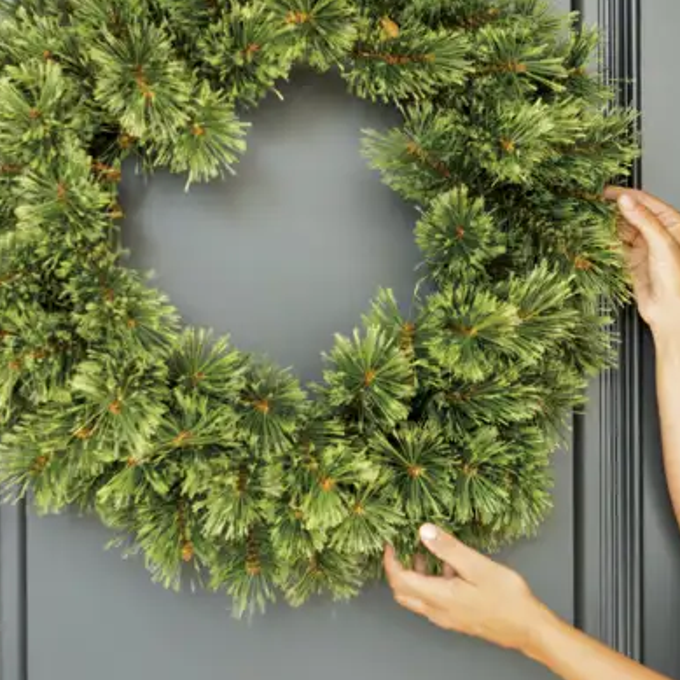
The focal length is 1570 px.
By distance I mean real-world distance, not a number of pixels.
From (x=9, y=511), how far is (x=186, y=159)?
0.42 metres

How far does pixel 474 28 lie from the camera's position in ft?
4.83

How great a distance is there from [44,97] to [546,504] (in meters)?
0.61

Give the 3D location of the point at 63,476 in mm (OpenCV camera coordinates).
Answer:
(-253, 124, 1454)

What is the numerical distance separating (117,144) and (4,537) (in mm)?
423

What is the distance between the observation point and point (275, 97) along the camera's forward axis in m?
1.56

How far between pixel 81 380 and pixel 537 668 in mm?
558

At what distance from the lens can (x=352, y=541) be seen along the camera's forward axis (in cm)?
143

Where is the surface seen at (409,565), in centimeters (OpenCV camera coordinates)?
(7, 21, 150)

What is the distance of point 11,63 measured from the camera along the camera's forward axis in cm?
149

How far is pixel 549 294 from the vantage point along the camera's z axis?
1.43 m

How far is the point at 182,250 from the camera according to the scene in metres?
1.57

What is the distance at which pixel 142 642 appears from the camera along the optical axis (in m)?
1.61

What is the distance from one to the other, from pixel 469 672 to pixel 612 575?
0.17 m

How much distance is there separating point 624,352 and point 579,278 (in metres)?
0.14

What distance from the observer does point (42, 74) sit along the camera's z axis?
1.43 meters

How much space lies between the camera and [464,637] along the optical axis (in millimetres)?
1605

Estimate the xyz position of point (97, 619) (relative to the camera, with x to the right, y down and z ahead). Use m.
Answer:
(-0.24, 0.28, 1.61)
